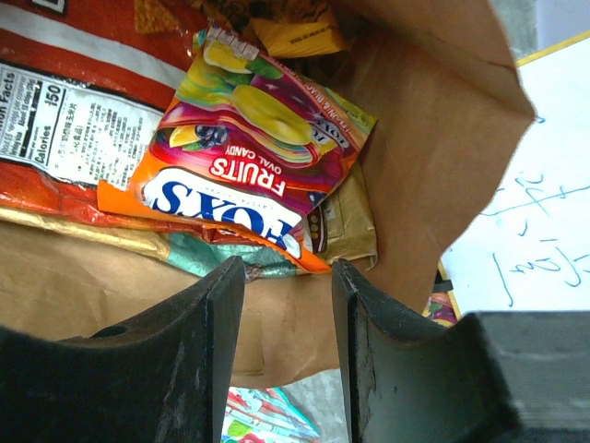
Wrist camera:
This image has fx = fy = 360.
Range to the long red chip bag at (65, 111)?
It's roughly 190 millimeters from the lens.

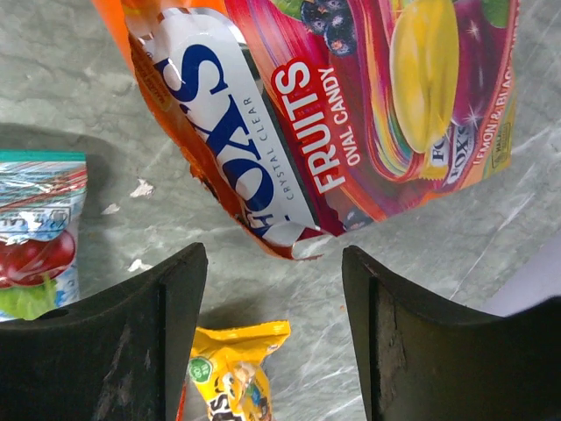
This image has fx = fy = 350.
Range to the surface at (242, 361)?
It's roughly 179 millimeters from the lens.

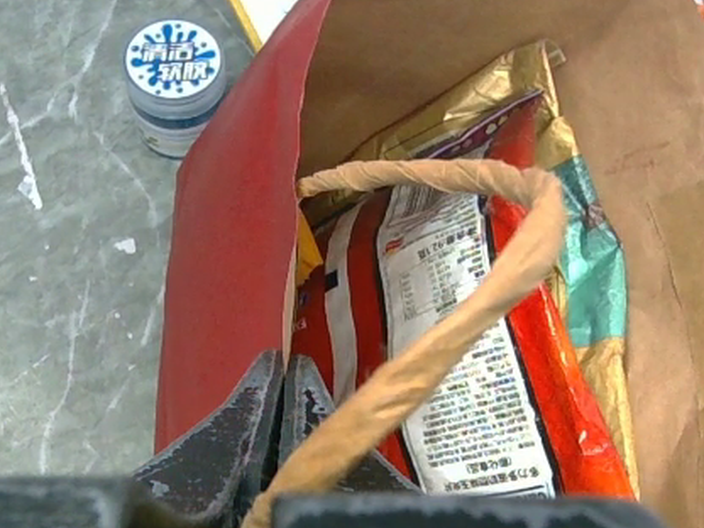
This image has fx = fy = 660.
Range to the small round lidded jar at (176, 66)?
It's roughly 410 millimeters from the lens.

